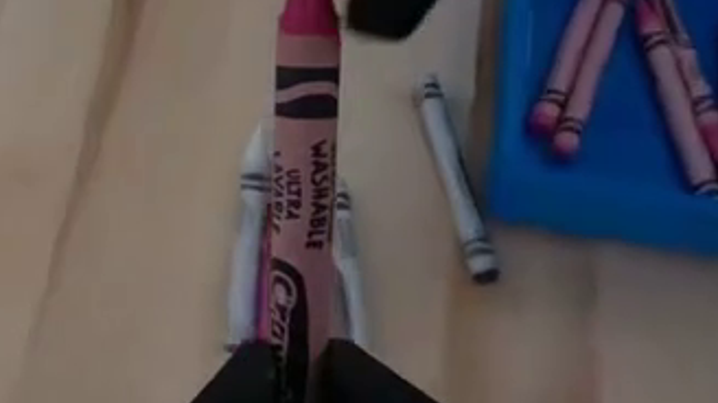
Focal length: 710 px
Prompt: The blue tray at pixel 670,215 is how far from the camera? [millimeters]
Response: 217

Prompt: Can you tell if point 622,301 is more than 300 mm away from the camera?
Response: no

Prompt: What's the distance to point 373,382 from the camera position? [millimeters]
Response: 89

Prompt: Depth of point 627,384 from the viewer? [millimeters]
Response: 240

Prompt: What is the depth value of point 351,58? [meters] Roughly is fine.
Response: 0.28

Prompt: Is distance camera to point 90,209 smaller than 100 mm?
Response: no

